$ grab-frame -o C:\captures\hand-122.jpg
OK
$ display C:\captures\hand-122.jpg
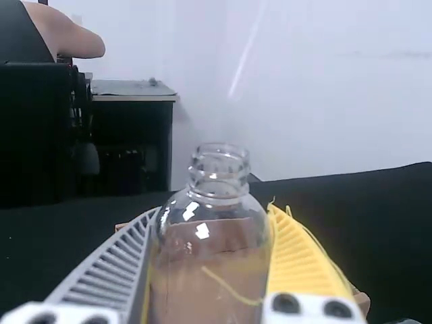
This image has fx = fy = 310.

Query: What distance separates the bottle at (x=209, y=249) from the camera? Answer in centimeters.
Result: 9.8
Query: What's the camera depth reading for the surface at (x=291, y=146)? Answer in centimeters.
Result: 123.0
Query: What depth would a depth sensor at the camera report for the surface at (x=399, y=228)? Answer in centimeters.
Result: 41.7
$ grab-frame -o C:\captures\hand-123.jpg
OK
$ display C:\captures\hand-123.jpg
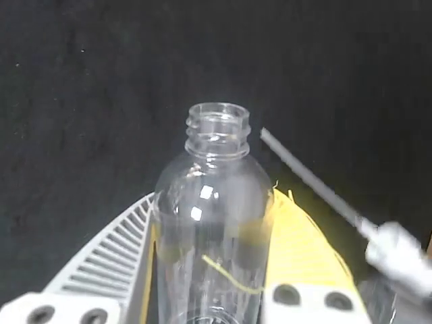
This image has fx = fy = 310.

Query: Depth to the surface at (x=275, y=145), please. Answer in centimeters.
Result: 19.8
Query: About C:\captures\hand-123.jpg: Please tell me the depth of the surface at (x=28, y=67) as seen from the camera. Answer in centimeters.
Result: 20.6
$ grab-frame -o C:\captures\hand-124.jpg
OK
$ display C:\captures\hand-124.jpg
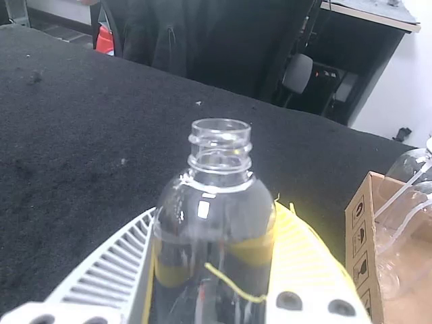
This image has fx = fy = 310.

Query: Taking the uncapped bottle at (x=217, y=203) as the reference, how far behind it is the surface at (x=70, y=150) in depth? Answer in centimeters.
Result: 21.3
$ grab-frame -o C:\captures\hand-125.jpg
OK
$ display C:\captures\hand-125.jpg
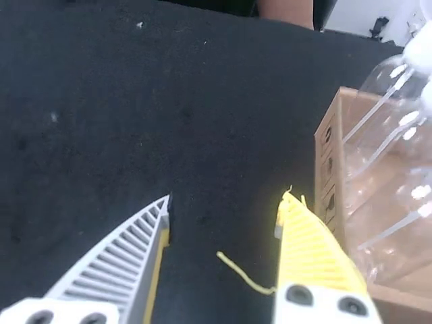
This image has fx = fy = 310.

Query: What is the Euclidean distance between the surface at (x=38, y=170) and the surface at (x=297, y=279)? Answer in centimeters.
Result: 21.8
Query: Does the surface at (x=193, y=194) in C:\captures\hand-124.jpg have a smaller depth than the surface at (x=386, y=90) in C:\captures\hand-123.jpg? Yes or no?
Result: yes
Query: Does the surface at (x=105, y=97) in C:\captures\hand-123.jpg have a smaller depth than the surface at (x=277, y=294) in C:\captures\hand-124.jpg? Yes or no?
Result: no
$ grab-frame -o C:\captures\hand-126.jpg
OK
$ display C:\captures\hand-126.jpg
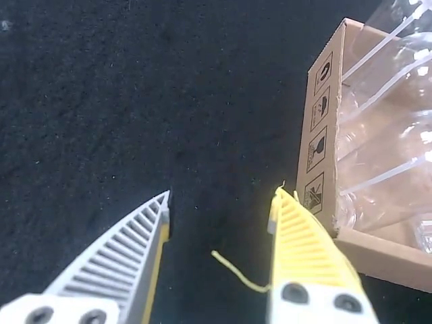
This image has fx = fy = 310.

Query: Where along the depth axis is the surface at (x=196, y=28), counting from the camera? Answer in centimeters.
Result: 26.6
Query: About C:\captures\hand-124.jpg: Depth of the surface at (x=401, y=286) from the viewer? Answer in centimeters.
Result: 25.6
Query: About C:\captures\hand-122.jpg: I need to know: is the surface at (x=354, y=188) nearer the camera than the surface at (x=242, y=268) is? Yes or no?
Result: no
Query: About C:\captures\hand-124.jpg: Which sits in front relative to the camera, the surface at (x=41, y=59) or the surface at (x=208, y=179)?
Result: surface at (x=208, y=179)
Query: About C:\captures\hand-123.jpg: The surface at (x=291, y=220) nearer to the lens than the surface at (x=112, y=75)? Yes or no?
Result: yes
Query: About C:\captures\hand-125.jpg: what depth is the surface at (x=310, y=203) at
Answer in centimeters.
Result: 24.1
